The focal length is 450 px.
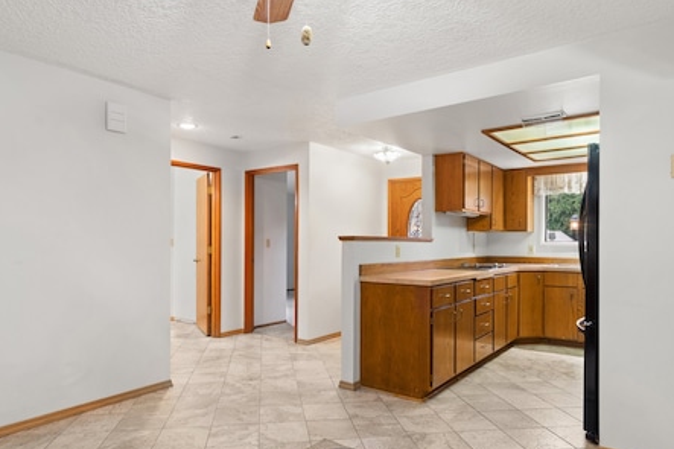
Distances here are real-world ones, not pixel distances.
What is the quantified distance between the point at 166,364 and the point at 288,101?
2351 mm

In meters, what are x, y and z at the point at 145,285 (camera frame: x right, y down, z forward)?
(-1.49, 0.48, 3.41)

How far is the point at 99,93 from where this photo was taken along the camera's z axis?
10.5ft

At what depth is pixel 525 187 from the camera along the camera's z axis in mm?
5640

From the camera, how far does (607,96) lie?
254cm

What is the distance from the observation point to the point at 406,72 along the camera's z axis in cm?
313

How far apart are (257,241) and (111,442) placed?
3622 millimetres

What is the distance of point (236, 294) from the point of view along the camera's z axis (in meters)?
5.50

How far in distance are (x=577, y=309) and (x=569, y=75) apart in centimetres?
309

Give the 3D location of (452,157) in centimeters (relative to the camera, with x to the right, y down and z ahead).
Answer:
(118, -67, 468)

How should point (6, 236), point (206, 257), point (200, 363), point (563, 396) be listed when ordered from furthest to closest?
point (206, 257)
point (200, 363)
point (563, 396)
point (6, 236)

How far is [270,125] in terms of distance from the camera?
441 centimetres

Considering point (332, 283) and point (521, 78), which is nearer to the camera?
point (521, 78)

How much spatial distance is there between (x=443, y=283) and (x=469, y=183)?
1.70 meters

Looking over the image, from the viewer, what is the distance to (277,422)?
279cm

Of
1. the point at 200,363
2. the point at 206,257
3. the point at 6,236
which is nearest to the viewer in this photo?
the point at 6,236

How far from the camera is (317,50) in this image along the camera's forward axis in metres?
2.76

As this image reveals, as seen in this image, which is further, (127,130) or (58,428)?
(127,130)

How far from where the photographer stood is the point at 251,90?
3.43 m

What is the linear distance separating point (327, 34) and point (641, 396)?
8.47 feet

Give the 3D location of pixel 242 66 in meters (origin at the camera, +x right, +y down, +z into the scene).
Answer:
(-0.62, -1.02, 2.98)

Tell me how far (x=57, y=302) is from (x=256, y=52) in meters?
2.06

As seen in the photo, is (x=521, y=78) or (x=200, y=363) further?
(x=200, y=363)
